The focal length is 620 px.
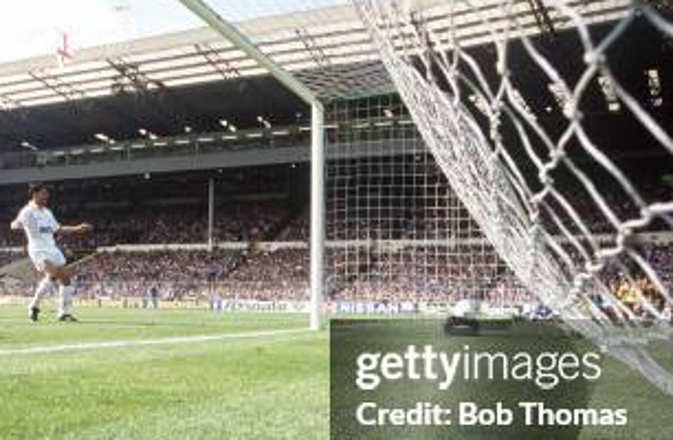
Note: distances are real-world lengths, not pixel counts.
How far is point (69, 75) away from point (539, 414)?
26.2 metres

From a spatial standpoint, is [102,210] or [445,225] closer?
[445,225]

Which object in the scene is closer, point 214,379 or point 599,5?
point 214,379

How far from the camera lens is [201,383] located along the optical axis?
10.9 ft

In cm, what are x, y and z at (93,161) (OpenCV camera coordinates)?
(-1337, -325, 3256)

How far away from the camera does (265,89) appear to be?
24.9 metres

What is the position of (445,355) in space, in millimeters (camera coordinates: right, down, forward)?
(614, 806, 3880)

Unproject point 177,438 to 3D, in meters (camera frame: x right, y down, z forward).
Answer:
(-0.57, 0.78, 2.13)

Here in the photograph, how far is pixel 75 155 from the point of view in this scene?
3275cm

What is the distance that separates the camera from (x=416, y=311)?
2163 centimetres

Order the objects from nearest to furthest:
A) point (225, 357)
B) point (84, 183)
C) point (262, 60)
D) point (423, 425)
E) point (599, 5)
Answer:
1. point (423, 425)
2. point (225, 357)
3. point (262, 60)
4. point (599, 5)
5. point (84, 183)

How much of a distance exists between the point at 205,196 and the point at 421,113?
30036 millimetres

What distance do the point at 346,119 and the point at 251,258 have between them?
18.3 m

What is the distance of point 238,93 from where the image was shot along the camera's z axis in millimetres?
25728

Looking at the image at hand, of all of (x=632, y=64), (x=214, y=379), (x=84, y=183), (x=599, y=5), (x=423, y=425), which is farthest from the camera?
(x=84, y=183)

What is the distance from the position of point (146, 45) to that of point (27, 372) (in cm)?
2193

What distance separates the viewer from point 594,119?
84.3ft

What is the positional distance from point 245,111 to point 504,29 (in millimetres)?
26595

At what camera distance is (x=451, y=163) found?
4.95 m

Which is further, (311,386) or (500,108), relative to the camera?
(311,386)

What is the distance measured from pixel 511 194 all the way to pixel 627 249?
206cm

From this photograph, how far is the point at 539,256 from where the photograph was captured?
160 inches

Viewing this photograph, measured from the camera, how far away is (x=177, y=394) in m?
2.93
